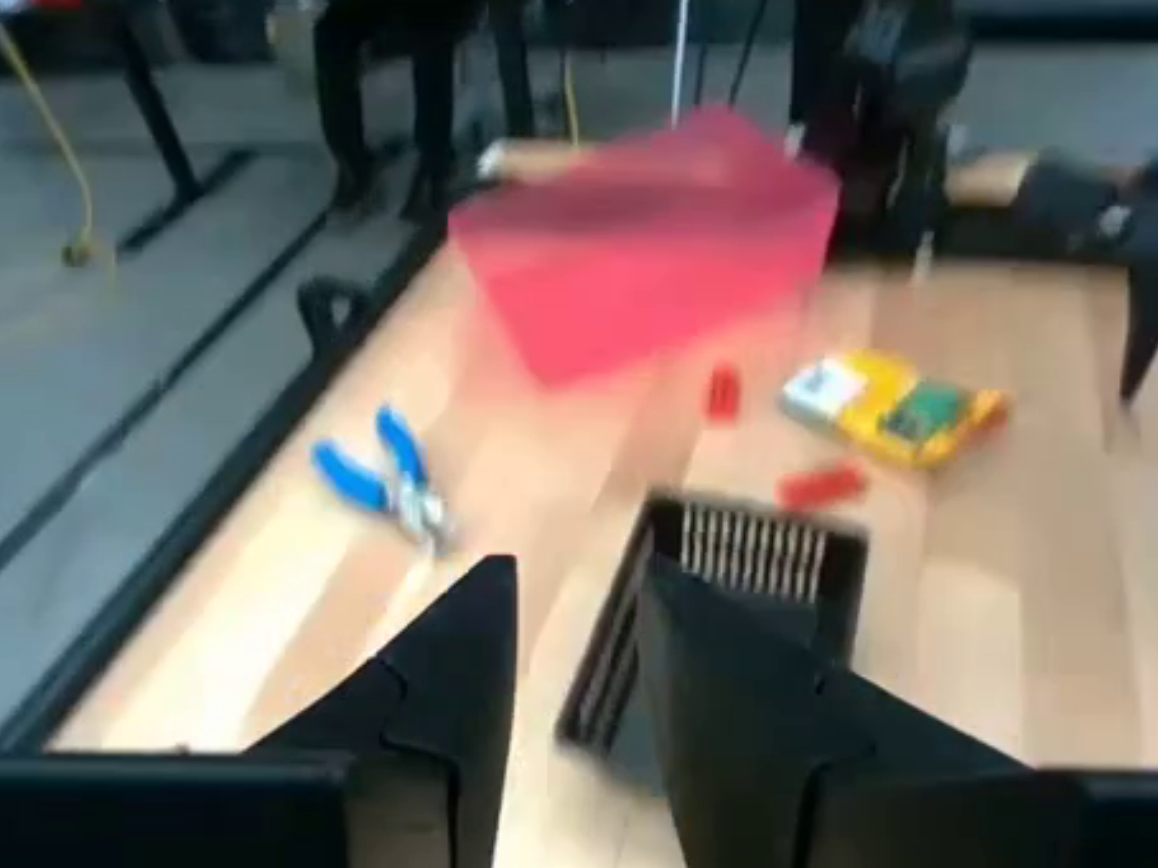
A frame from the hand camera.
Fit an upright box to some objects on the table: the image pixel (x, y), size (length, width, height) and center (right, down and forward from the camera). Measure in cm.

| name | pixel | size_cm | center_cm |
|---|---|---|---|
| blue-handled pliers | [411, 500] | [11.6, 6.5, 2.1] | [-12.6, 3.6, 54.5] |

